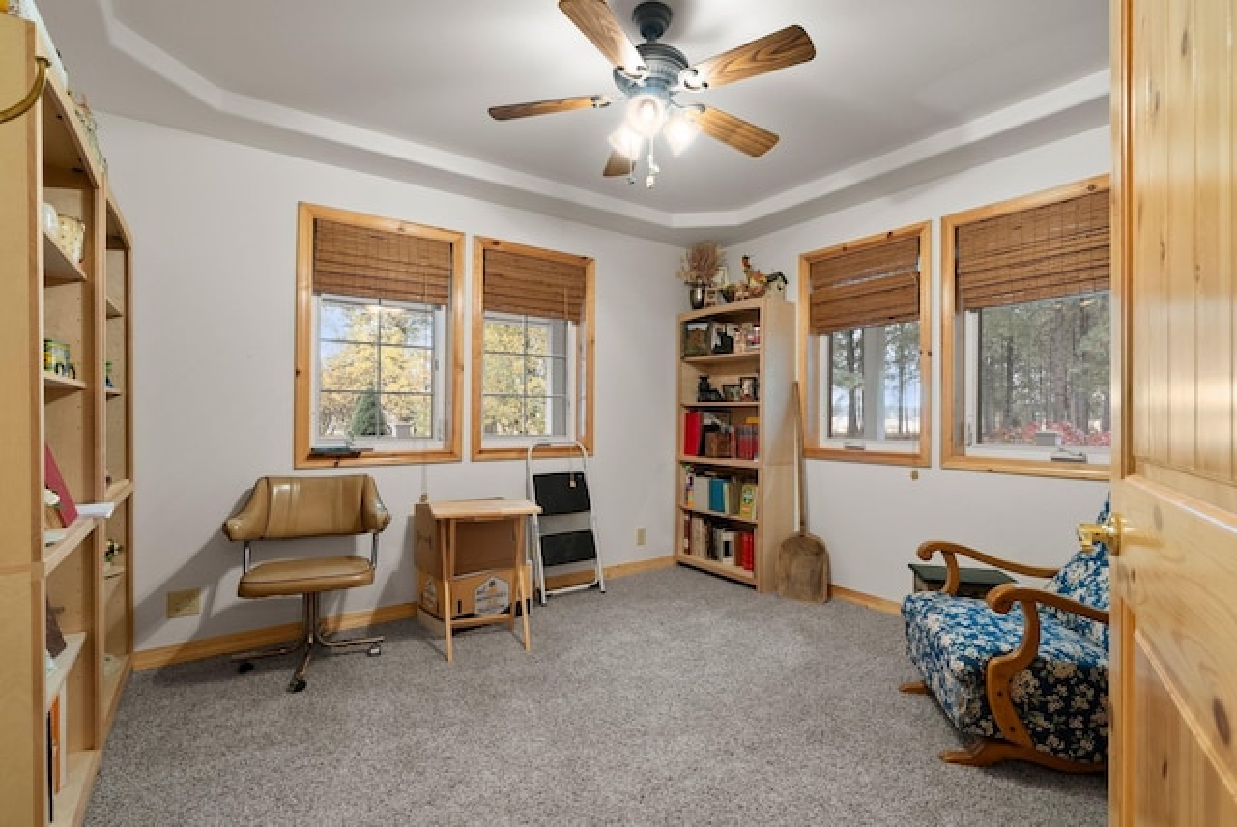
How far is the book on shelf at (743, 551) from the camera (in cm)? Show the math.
Edge pixels: (745, 531), (745, 570)
Physical size ≈ 26.9 cm
Size in the image = 570 - 531 = 39 px
Focal length ≈ 610 px
Distance from the camera = focal length · physical size / size in the image = 610 · 26.9 / 39 = 420.7 cm
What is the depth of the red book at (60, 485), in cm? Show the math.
Edge pixels: (44, 447), (75, 519)
Physical size ≈ 20.9 cm
Size in the image = √((75 - 44)² + (519 - 447)²) = 78 px
Distance from the camera = focal length · physical size / size in the image = 610 · 20.9 / 78 = 163.4 cm
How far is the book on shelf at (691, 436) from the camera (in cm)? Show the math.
Edge pixels: (694, 410), (692, 456)
Physical size ≈ 34.3 cm
Size in the image = √((694 - 692)² + (456 - 410)²) = 46 px
Distance from the camera = focal length · physical size / size in the image = 610 · 34.3 / 46 = 454.8 cm
